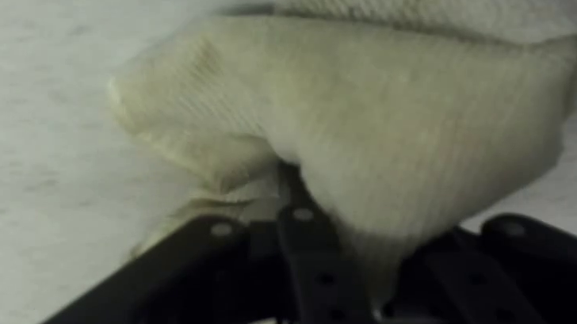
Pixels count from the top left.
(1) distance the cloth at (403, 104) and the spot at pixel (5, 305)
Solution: Measured in 3D, the distance from the cloth at (403, 104) to the spot at pixel (5, 305) is 6.6 inches.
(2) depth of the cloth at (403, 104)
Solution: The depth at the cloth at (403, 104) is 5.3 inches.
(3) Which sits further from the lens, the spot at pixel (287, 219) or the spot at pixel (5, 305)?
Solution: In this photo, of the spot at pixel (5, 305) and the spot at pixel (287, 219), the more distant one is the spot at pixel (5, 305).
